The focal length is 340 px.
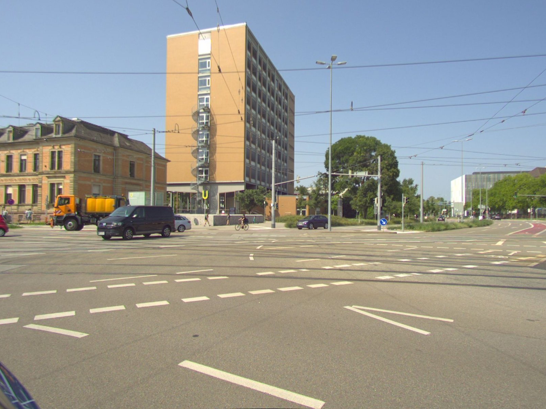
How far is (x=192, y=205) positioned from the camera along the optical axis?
66.1m

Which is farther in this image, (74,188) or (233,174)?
(233,174)

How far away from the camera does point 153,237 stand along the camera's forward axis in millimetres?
22451

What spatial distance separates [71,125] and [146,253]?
134ft

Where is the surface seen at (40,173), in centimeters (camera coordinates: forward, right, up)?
(4450, -3055, 394)

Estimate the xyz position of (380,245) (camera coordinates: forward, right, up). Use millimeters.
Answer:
(17638, 5563, -2053)

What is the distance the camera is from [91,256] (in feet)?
39.4

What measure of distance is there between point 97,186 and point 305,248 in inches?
1616

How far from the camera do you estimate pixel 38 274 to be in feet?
27.8

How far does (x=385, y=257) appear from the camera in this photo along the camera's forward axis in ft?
41.3

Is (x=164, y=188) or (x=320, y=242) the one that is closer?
(x=320, y=242)

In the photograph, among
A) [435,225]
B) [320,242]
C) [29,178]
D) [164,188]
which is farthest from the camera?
[164,188]

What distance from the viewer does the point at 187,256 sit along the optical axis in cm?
1247

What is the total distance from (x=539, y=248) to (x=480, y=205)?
71261mm

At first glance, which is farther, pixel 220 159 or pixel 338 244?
pixel 220 159

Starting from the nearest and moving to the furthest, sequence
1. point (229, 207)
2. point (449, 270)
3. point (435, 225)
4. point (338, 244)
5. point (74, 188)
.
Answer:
1. point (449, 270)
2. point (338, 244)
3. point (435, 225)
4. point (74, 188)
5. point (229, 207)

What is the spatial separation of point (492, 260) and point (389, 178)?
62.7m

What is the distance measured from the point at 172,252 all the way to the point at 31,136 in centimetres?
4788

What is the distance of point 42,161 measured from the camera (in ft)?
146

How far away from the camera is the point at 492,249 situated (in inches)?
622

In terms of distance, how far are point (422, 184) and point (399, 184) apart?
40.4 metres

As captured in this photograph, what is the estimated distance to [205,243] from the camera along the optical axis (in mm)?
17978

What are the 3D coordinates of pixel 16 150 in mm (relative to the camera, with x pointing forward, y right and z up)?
(47204, -35835, 7302)
